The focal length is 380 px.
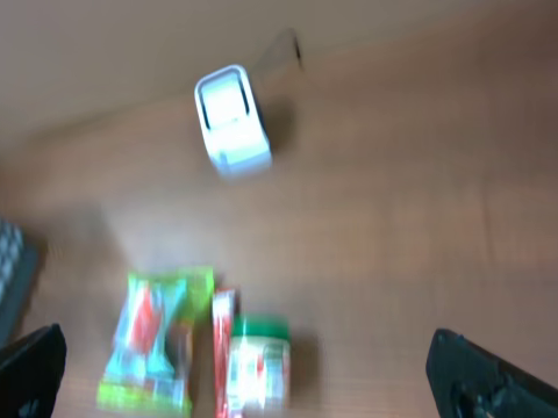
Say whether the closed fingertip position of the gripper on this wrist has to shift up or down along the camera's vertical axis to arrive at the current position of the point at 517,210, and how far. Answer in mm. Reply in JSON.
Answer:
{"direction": "up", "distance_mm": 33}

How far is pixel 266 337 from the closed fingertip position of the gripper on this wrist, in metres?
0.312

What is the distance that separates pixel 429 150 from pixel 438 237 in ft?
0.394

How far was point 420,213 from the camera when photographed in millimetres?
460

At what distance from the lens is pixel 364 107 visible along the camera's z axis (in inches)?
22.13

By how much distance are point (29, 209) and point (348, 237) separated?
66.0 cm

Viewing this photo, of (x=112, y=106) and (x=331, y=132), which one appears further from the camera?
(x=112, y=106)

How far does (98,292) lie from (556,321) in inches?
22.85

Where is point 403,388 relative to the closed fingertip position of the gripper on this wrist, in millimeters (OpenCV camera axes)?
(131, 143, 288)

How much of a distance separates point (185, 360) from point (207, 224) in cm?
19.6

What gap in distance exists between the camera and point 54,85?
703 mm

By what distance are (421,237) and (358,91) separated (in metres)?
0.253

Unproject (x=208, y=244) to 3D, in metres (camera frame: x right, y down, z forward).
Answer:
(-0.103, 0.052, 0.544)

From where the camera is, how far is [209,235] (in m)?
0.550

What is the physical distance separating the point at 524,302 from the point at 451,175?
0.158 metres

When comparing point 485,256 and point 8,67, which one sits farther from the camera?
point 8,67

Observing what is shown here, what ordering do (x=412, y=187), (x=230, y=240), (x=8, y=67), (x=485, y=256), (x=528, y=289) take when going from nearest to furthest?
(x=528, y=289) → (x=485, y=256) → (x=412, y=187) → (x=230, y=240) → (x=8, y=67)

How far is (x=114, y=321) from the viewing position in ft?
1.760

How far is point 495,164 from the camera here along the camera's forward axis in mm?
457

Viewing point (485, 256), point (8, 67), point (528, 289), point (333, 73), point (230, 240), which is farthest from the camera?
point (8, 67)

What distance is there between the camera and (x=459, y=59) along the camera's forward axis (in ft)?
1.785

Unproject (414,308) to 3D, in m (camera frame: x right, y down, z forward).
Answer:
(0.143, 0.106, 0.413)

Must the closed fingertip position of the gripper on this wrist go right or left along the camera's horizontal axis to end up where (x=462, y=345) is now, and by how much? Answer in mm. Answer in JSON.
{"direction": "right", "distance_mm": 48}

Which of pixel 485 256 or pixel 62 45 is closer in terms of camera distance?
pixel 485 256

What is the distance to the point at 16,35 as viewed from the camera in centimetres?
60.0

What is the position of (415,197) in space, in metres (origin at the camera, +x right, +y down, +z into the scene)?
(0.164, -0.013, 0.471)

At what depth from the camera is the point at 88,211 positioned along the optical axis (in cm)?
67.1
